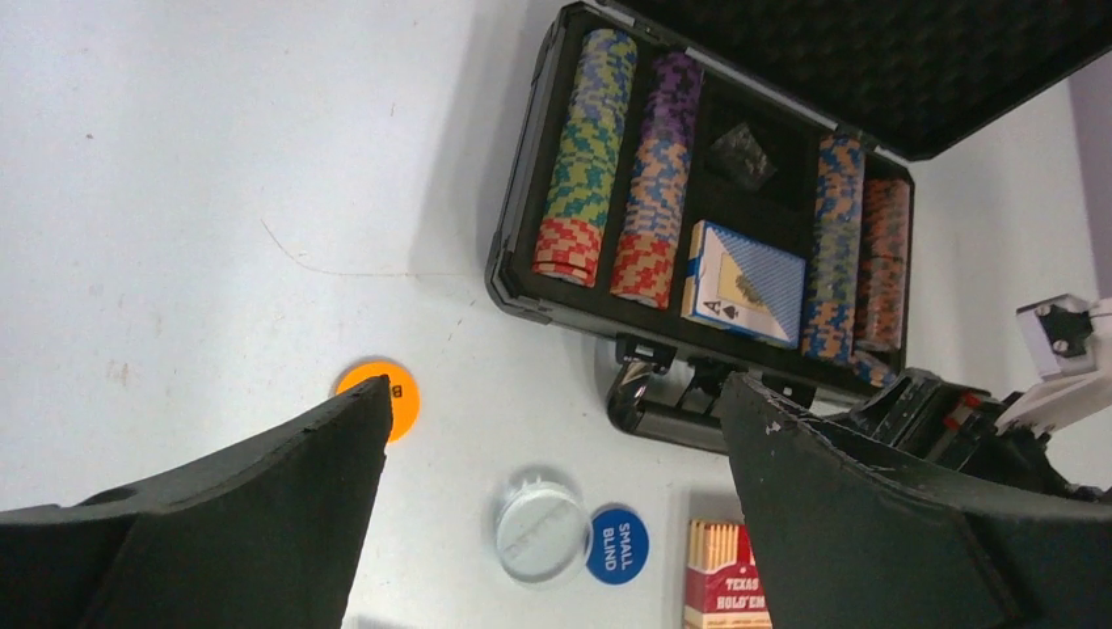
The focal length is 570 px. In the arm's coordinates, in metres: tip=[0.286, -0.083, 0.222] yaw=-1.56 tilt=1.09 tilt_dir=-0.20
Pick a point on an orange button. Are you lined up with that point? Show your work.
Orange button: at (403, 387)
Spot straight below the gripper: (426, 405)
Gap right in the picture ~ -0.015 m
Gap up in the picture ~ 0.011 m
Picture right, in the arm's axes = (cos(yaw), sin(yaw)) = (cos(-1.56), sin(-1.56)) = (0.011, -1.000)
Picture up, in the arm's axes = (-sin(yaw), cos(yaw)) = (1.000, 0.011)
Move = gap right * picture right + gap up * picture up = -0.015 * (0.011, -1.000) + 0.011 * (1.000, 0.011) = (0.011, 0.015) m
Target = tip + move = (0.286, -0.083) + (0.011, 0.015) = (0.297, -0.068) m
Length of the move = sqrt(0.011**2 + 0.015**2) = 0.019 m
Lined up (within 0.02 m)? 0.019 < 0.02, so yes
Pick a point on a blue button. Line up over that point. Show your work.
Blue button: at (619, 540)
Spot straight below the gripper: (426, 405)
Gap right in the picture ~ 0.132 m
Gap up in the picture ~ -0.089 m
Picture right, in the arm's axes = (cos(yaw), sin(yaw)) = (cos(-1.56), sin(-1.56)) = (0.011, -1.000)
Picture up, in the arm's axes = (-sin(yaw), cos(yaw)) = (1.000, 0.011)
Move = gap right * picture right + gap up * picture up = 0.132 * (0.011, -1.000) + (-0.089) * (1.000, 0.011) = (-0.088, -0.133) m
Target = tip + move = (0.286, -0.083) + (-0.088, -0.133) = (0.198, -0.216) m
Length of the move = sqrt((-0.088)**2 + (-0.133)**2) = 0.159 m
Lined up already (within 0.02 m)? 0.159 >= 0.02, so no
